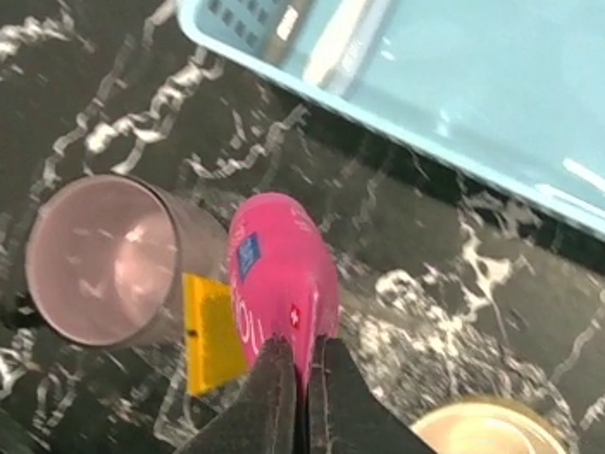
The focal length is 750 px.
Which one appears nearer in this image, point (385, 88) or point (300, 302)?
point (300, 302)

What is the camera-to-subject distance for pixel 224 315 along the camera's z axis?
30.9 centimetres

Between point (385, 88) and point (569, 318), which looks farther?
point (385, 88)

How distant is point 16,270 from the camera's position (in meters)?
0.498

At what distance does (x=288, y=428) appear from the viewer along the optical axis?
9.5 cm

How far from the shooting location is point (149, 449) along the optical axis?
45.2 centimetres

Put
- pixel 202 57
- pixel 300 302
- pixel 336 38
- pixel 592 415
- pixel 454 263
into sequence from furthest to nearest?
pixel 202 57, pixel 336 38, pixel 454 263, pixel 592 415, pixel 300 302

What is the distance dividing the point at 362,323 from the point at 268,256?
0.254 m

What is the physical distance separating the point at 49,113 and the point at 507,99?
297 millimetres

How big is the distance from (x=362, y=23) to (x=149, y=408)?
0.264 meters

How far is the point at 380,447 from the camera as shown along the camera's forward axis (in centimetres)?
8.7

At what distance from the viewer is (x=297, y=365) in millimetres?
126

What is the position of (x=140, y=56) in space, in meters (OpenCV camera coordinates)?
(-0.105, -0.110, 0.490)

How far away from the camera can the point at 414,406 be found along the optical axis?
409mm

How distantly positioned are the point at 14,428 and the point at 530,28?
0.401 m

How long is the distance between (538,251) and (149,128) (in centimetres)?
25.1

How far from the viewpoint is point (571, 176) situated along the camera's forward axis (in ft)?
1.307

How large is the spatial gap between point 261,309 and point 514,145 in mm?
286

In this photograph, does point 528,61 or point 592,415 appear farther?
point 528,61

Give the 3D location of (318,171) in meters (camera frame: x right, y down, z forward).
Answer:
(0.009, -0.032, 0.444)

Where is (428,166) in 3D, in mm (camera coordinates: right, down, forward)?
(72, -34, 425)

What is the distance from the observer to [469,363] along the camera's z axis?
403mm

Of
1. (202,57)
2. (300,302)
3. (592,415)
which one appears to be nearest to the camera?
(300,302)
